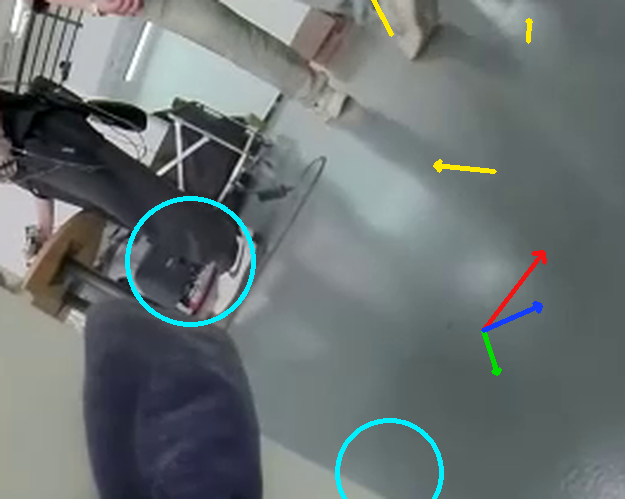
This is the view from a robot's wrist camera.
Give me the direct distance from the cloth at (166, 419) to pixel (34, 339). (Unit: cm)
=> 7.8 cm.
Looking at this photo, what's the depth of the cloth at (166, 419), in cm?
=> 9.5 cm.
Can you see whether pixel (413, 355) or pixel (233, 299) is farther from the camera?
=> Pixel (233, 299).
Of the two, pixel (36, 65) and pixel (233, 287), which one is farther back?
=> Pixel (36, 65).
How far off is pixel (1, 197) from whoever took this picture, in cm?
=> 316.3 cm.
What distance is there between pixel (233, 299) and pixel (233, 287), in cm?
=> 13.0 cm.
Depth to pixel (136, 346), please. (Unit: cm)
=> 10.9 cm.
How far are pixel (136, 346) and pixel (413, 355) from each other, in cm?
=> 35.8 cm.
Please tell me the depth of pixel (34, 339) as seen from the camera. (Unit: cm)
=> 11.6 cm.
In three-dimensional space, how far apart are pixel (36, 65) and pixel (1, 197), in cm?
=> 221.6 cm.
